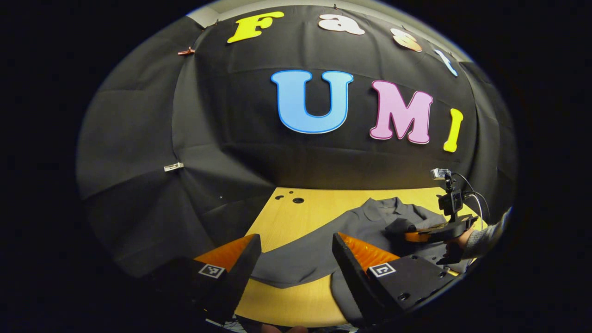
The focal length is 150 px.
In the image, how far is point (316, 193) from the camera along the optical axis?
0.72m

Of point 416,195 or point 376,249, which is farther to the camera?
point 416,195

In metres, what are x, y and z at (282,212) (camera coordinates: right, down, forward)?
(-0.051, 0.188, 0.567)

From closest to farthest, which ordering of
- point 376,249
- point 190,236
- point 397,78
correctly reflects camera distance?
point 376,249
point 397,78
point 190,236

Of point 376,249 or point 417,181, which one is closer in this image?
point 376,249

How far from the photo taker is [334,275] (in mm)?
253

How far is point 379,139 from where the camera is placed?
22.78 inches

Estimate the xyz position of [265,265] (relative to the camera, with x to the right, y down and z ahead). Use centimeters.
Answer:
(-7.6, 27.6, 30.2)

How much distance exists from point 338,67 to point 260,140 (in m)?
0.51

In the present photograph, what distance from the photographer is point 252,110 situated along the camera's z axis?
22.47 inches

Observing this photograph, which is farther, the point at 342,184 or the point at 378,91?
the point at 342,184

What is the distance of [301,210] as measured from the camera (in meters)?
0.58

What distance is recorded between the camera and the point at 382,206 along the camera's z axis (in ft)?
1.78

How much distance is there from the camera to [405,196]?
0.62 metres

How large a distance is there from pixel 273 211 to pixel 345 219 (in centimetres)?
28.2

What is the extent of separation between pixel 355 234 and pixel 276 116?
581 mm

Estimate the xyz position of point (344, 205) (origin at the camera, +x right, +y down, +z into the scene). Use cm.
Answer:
(21.2, 17.3, 60.0)

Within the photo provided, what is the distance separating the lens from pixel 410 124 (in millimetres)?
503

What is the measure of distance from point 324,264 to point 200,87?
90.3cm

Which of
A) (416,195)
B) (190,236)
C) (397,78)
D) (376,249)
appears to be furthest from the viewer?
(416,195)

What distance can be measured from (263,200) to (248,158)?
280 millimetres

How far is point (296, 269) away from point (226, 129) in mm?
679

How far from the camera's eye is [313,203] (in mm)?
631
